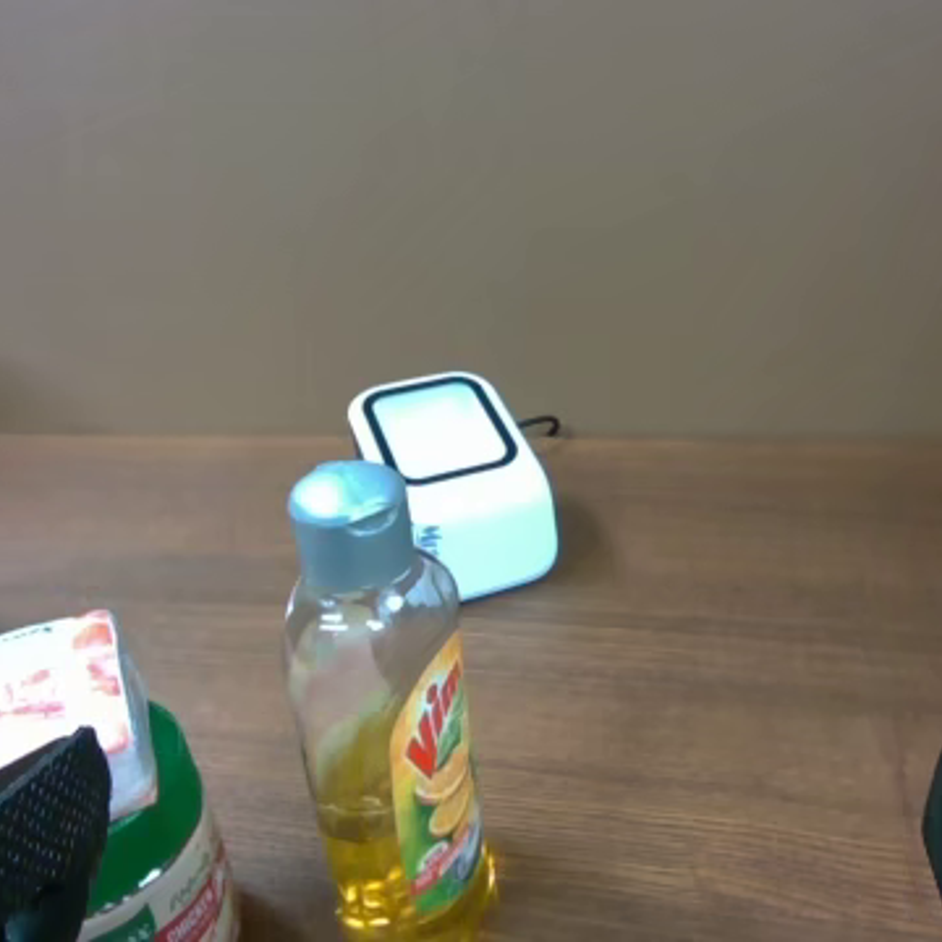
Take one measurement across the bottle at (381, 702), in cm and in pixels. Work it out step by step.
Physical size ≈ 4.8 cm
Edge pixels: (296, 714), (465, 692)
Size in the image = √((465 − 296)² + (714 − 692)²) = 170 px
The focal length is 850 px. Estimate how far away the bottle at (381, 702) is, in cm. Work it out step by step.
Distance from the camera = focal length × physical size ÷ size in the image = 850 × 4.8 ÷ 170 = 24.0 cm
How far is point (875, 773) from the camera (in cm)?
33.1
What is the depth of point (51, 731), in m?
0.226
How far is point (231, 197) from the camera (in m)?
0.604
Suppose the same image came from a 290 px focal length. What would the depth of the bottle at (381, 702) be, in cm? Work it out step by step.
Distance from the camera = focal length × physical size ÷ size in the image = 290 × 4.8 ÷ 170 = 8.2 cm
